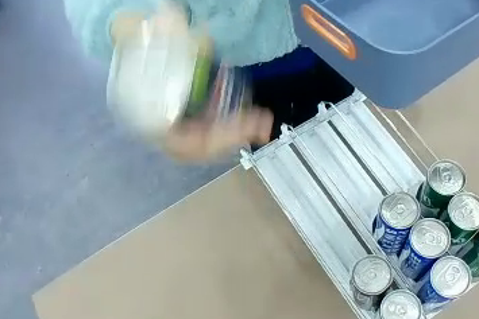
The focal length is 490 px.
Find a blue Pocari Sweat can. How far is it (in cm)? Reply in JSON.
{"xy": [398, 214], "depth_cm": 59.8}
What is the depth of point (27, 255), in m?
1.723
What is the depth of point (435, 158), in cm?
77.3
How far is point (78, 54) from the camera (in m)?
2.107
